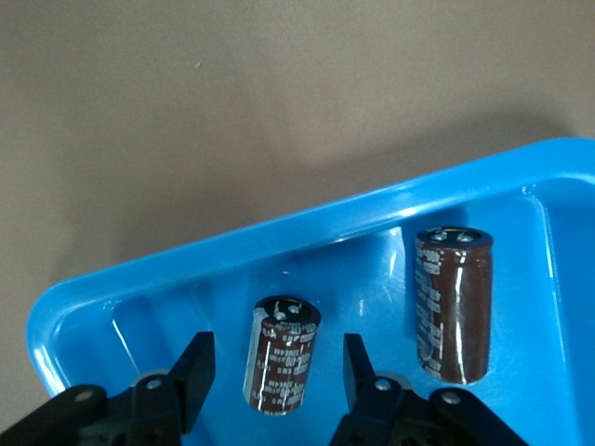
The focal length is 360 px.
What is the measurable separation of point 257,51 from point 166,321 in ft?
0.452

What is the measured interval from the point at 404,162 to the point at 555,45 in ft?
0.239

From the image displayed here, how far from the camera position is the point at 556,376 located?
7.02 inches

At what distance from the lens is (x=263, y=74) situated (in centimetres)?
15.3

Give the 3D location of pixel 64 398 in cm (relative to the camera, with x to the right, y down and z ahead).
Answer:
(-6.9, 5.0, 10.5)

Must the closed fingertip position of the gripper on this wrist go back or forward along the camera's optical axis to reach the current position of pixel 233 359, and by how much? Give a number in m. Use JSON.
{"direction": "forward", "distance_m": 0.026}

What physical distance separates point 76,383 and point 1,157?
0.113 metres

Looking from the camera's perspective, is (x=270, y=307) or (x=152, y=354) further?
(x=152, y=354)

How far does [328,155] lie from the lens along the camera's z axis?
161 millimetres

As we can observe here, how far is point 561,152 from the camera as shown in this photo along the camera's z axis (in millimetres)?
121

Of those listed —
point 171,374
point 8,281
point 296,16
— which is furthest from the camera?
point 8,281

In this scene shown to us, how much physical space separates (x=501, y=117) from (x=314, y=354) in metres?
0.141

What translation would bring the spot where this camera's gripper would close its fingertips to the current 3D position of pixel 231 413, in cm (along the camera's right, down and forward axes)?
(-2.8, 4.2, 3.6)

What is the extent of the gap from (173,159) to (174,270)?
0.177 feet

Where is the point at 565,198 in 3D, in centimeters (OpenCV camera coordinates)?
(10.6, -1.1, 14.2)

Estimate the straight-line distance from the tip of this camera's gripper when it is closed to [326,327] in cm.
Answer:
3.1

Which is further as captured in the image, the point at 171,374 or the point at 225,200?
the point at 225,200

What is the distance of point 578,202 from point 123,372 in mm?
225

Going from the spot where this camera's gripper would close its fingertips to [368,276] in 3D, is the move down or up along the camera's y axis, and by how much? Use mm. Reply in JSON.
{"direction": "up", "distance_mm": 39}

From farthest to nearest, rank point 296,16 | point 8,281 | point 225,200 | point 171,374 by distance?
point 8,281, point 225,200, point 296,16, point 171,374

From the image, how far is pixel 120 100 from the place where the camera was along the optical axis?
0.160 m

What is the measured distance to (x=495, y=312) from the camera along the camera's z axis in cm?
17.2

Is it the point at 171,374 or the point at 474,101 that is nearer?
the point at 171,374

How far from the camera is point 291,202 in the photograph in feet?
0.550

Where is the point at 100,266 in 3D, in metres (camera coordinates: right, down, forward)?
(-0.102, 0.020, 0.184)

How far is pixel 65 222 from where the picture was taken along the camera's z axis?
0.179 m

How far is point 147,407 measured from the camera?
100 millimetres
